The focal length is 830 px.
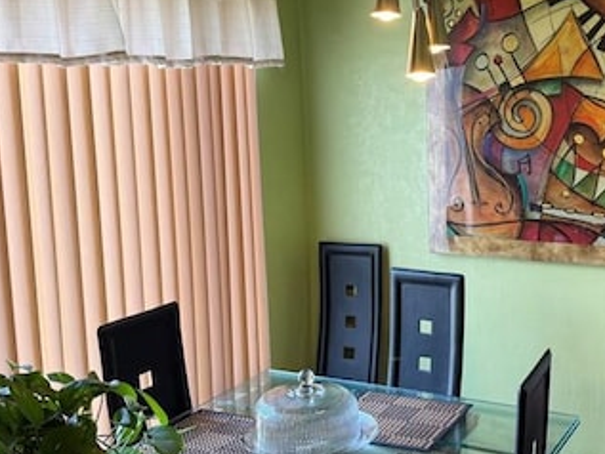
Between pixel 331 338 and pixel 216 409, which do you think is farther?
pixel 331 338

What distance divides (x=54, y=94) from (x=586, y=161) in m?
1.76

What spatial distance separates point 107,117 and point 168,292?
63 cm

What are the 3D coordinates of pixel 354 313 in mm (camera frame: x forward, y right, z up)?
(3328, 210, -348)

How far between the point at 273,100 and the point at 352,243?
2.18 ft

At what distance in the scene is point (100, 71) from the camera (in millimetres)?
2607

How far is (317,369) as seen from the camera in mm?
3389

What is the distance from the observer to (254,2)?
9.95ft

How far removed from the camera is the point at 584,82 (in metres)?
2.81

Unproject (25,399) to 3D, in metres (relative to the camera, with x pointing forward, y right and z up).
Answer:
(1.75, -0.55, -0.35)

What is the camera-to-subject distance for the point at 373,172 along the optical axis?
3.39 m

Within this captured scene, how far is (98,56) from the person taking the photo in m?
2.42

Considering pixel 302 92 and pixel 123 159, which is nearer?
pixel 123 159

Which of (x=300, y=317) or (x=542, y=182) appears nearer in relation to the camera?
(x=542, y=182)

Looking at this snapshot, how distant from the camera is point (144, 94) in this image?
2752mm

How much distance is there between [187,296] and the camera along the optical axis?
9.74 ft

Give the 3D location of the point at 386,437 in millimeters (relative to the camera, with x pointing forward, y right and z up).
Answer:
(2274, 233, -580)

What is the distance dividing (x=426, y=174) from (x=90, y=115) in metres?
1.30

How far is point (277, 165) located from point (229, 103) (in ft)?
1.33

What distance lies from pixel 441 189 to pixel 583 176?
1.84ft

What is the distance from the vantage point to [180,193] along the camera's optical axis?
292 centimetres
